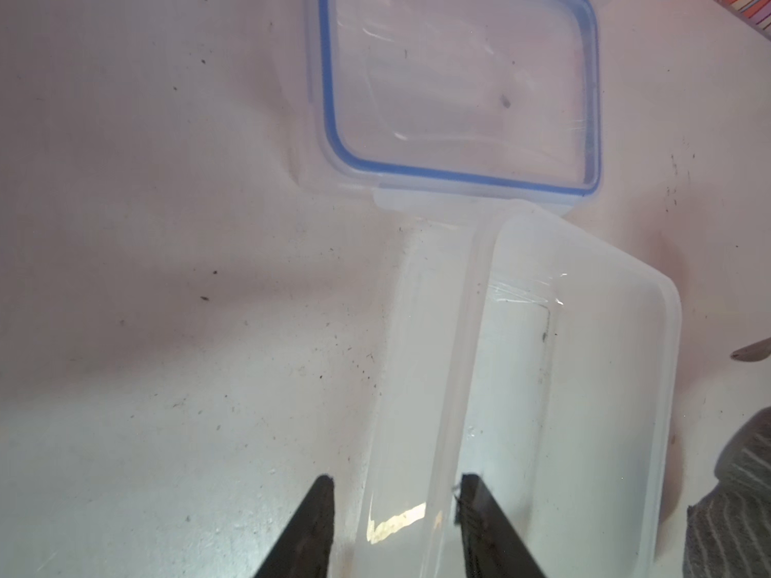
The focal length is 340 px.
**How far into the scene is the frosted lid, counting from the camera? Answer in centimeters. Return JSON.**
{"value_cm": 18.5}

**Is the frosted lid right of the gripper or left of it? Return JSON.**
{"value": "right"}

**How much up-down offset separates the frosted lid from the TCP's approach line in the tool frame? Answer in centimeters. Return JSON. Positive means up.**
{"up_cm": 9.7}

